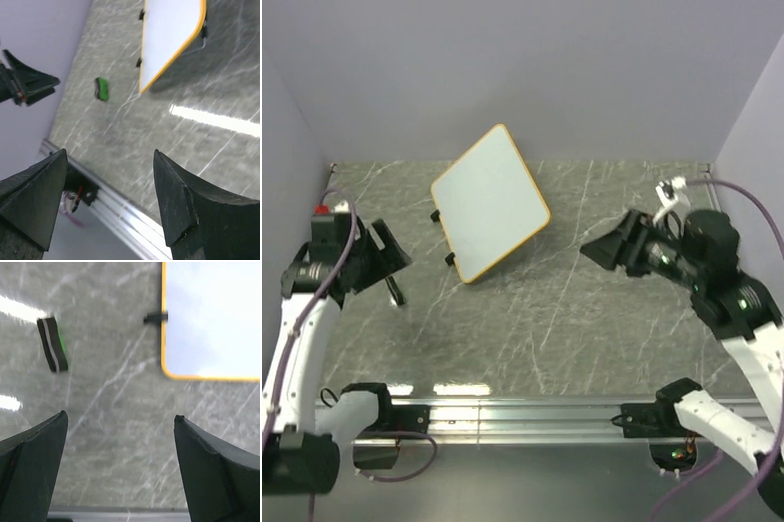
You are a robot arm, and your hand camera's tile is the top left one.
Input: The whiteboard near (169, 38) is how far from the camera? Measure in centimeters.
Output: Looks like 37.8 cm.
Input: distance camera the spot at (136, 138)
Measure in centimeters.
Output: I'd estimate 55.7 cm.
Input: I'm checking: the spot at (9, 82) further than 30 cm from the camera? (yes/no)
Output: yes
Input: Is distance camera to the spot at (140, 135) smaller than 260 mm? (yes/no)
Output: no
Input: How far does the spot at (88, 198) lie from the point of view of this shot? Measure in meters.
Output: Close to 0.613 m.
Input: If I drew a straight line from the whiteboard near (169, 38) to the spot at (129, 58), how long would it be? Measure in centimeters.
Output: I get 26.3 cm.
